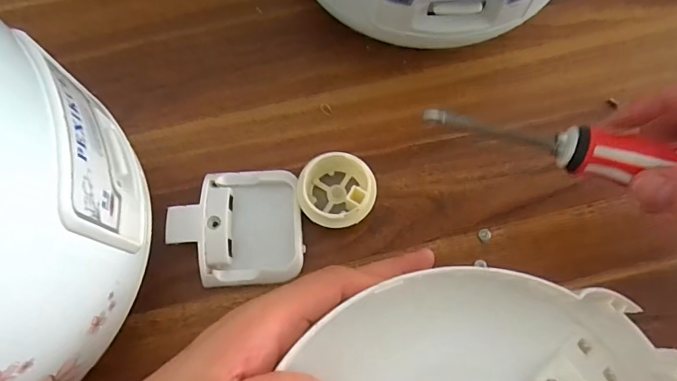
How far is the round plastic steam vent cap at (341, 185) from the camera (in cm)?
27.8
